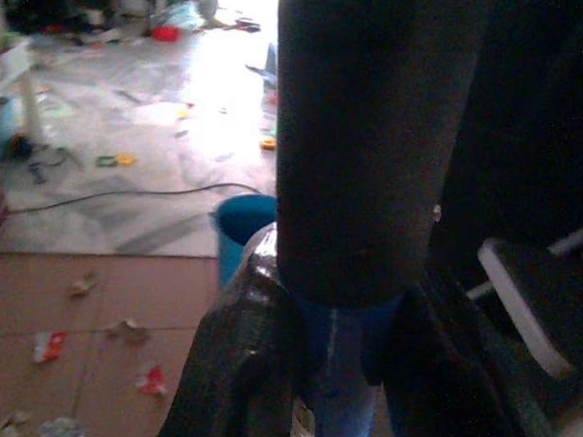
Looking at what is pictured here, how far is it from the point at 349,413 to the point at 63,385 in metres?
0.960

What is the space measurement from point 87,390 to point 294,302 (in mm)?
960

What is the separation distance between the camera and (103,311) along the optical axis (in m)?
0.991

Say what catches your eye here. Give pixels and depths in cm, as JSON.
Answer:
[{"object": "blue handle", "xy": [335, 371], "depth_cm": 7.5}]

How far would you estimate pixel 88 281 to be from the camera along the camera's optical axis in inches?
41.59

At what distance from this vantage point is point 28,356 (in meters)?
0.871

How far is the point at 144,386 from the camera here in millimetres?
866

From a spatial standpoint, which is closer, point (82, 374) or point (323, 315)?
point (323, 315)

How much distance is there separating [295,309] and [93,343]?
1015mm

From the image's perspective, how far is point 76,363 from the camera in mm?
878

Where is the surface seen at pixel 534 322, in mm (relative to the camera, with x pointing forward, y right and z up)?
(726, 458, -197)

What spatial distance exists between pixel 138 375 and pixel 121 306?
8.09 inches

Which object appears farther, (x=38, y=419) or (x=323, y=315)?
(x=38, y=419)

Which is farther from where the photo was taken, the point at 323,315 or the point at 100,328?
the point at 100,328

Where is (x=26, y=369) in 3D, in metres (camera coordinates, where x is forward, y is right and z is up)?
(0.851, -0.575, -0.327)

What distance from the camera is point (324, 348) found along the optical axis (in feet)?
0.225

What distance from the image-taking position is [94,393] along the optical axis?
837 millimetres

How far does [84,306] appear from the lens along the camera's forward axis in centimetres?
99.0
